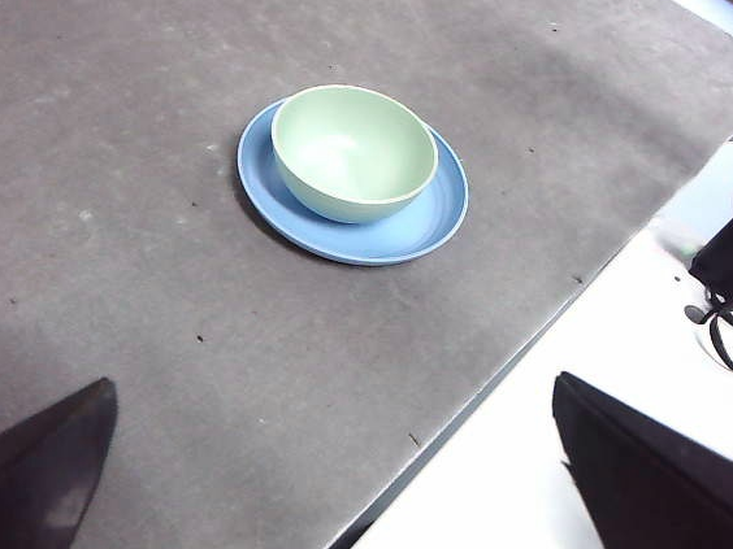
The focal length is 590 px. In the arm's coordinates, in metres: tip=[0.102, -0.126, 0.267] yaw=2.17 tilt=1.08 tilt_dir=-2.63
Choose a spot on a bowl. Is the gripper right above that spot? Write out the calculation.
Bowl: at (355, 152)
Where the gripper would land: below the image
Error right in the image ≈ 0.055 m
Error up in the image ≈ 0.367 m
Image right, in the arm's axes = (cos(yaw), sin(yaw)) = (cos(2.17), sin(2.17)) = (-0.564, 0.826)
Image up, in the arm's axes = (-sin(yaw), cos(yaw)) = (-0.826, -0.564)
Move = error right · image right + error up · image up = 0.055 · (-0.564, 0.826) + 0.367 · (-0.826, -0.564) = (-0.334, -0.162) m
New position = tip + move = (0.102, -0.126) + (-0.334, -0.162) = (-0.232, -0.288) m
Distance to move = √((-0.334)² + (-0.162)²) = 0.371 m
Lined up (within 0.02 m)? 0.371 ≥ 0.02, so no
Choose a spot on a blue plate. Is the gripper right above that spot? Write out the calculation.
Blue plate: at (412, 232)
Where the gripper would land: below the image
Error right in the image ≈ 0.103 m
Error up in the image ≈ 0.276 m
Image right, in the arm's axes = (cos(yaw), sin(yaw)) = (cos(2.17), sin(2.17)) = (-0.564, 0.826)
Image up, in the arm's axes = (-sin(yaw), cos(yaw)) = (-0.826, -0.564)
Move = error right · image right + error up · image up = 0.103 · (-0.564, 0.826) + 0.276 · (-0.826, -0.564) = (-0.286, -0.071) m
New position = tip + move = (0.102, -0.126) + (-0.286, -0.071) = (-0.184, -0.197) m
Distance to move = √((-0.286)² + (-0.071)²) = 0.295 m
Lined up (within 0.02 m)? 0.295 ≥ 0.02, so no
